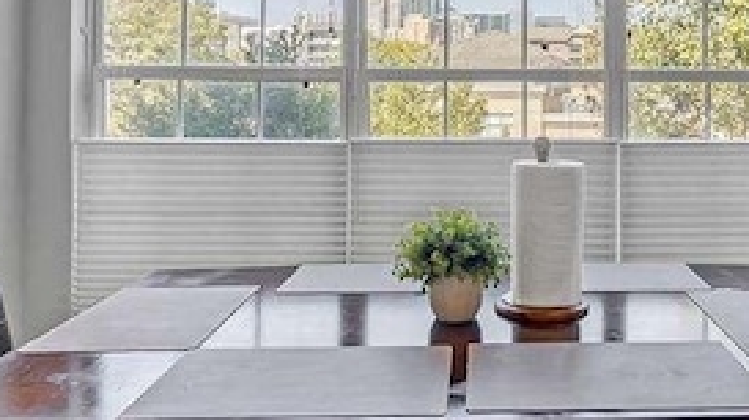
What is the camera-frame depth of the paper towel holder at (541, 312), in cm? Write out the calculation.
Opposite edges: (494, 309), (587, 313)
Actual size parallel to the image plane ≈ 18.7 cm
Size in pixels = √((587 − 494)² + (313 − 309)²) = 93 px
Focal length ≈ 940 px
Distance from the camera = focal length × actual size ÷ size in pixels = 940 × 18.7 ÷ 93 = 189.0 cm
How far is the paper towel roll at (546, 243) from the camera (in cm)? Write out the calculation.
Opposite edges: (549, 158), (546, 309)
Actual size parallel to the image plane ≈ 30.2 cm
Size in pixels = √((549 − 546)² + (309 − 158)²) = 151 px
Distance from the camera = focal length × actual size ÷ size in pixels = 940 × 30.2 ÷ 151 = 188.0 cm
